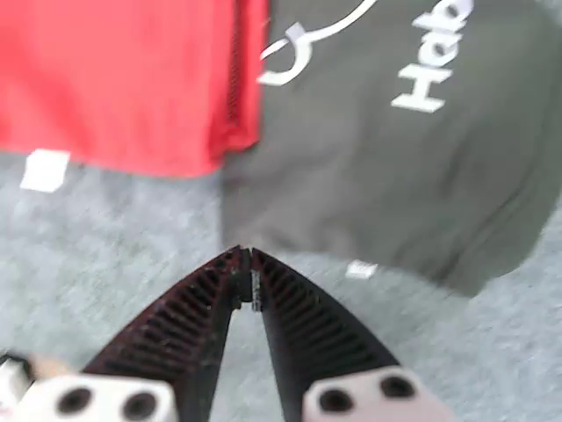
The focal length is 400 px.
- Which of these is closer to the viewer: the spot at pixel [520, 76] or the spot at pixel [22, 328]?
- The spot at pixel [520, 76].
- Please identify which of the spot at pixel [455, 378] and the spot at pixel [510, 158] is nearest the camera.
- The spot at pixel [510, 158].
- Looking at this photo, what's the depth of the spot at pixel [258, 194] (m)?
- Approx. 0.212 m.
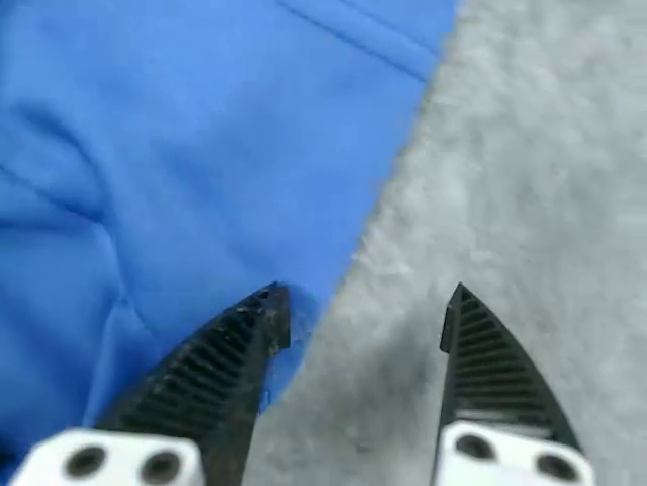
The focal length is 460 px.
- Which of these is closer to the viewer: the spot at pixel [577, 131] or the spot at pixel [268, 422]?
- The spot at pixel [577, 131].
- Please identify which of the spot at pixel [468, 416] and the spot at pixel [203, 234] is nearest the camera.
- The spot at pixel [468, 416].
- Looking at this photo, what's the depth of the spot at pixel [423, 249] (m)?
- Approx. 0.129 m.
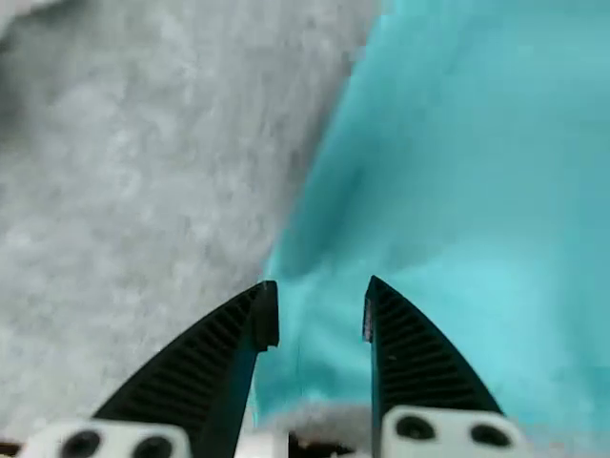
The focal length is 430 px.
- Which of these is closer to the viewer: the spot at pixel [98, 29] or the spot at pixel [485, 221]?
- The spot at pixel [98, 29].
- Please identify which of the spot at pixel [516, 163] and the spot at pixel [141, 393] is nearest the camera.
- The spot at pixel [141, 393].
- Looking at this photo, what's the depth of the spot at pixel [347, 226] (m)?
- Approx. 0.131 m.
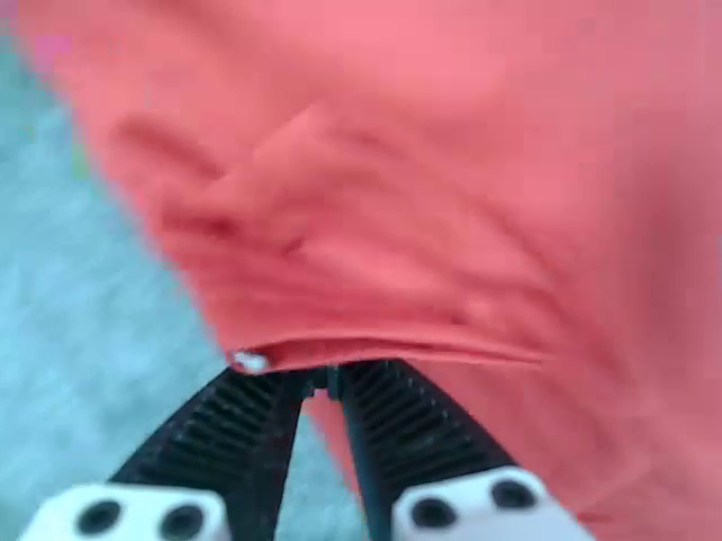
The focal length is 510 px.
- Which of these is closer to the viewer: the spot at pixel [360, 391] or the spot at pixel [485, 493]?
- The spot at pixel [485, 493].
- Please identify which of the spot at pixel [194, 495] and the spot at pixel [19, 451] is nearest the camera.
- The spot at pixel [194, 495].
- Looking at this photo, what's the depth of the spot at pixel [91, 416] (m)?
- Approx. 0.181 m.
